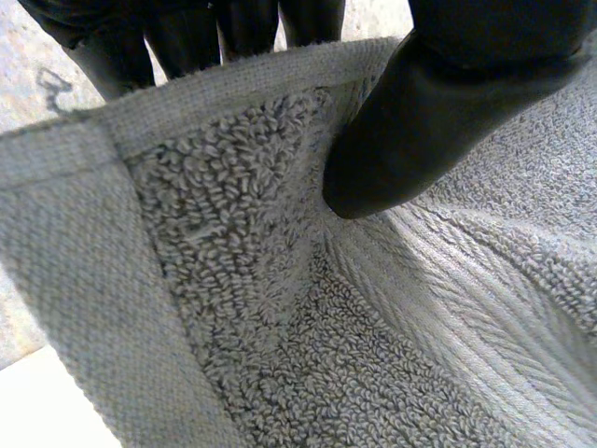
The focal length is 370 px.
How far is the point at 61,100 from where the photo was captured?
17.21 inches

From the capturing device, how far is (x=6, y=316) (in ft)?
1.438

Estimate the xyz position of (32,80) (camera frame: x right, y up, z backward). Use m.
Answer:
(-0.311, 0.170, -0.422)

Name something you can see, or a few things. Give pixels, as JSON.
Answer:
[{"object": "towel", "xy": [281, 281]}]

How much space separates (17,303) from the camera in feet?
1.451

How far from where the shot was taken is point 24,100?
0.421 m

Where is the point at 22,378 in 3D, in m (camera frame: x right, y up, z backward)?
(-0.311, -0.171, -0.409)

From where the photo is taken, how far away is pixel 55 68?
0.431 meters

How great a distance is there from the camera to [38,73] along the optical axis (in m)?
0.424

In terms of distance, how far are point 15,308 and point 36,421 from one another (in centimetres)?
16.9

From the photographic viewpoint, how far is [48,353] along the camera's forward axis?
1.451 ft

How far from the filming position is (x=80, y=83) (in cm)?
44.5
